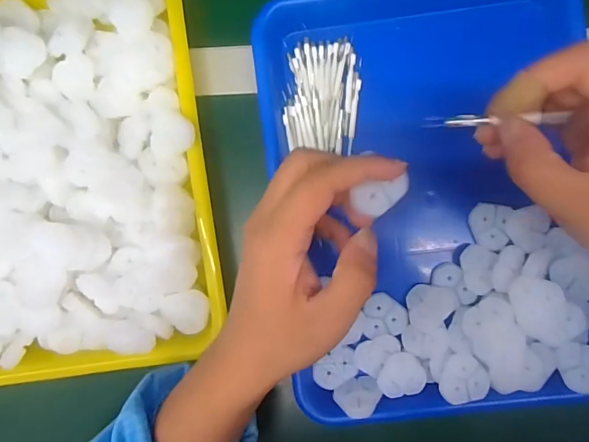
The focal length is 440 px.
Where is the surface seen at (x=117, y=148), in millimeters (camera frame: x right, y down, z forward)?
(-140, -58, 365)

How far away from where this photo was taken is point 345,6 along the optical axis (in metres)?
0.357

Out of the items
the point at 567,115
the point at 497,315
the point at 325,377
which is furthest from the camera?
the point at 325,377

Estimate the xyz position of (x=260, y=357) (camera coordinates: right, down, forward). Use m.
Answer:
(-0.019, 0.079, 0.259)

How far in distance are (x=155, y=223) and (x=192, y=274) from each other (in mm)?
49

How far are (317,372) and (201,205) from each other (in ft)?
0.522

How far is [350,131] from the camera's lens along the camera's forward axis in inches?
13.95

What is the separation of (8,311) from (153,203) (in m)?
0.148

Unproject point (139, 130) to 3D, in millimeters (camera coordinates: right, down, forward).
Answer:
(-119, -70, 353)

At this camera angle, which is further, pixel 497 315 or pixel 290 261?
pixel 497 315

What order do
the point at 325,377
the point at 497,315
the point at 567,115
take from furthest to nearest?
the point at 325,377 > the point at 497,315 > the point at 567,115

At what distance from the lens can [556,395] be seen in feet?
1.019

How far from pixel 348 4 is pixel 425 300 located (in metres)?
0.246

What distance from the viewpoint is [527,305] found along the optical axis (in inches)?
11.94

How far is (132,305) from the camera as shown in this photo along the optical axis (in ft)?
1.144

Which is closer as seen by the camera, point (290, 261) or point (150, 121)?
point (290, 261)

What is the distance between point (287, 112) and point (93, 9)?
0.176 metres

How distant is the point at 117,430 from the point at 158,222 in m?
0.143

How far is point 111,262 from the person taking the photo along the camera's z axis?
355 mm

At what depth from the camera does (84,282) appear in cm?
35.6

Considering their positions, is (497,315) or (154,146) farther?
(154,146)

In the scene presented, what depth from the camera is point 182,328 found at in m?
0.353

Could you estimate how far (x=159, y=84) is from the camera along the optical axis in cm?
36.5
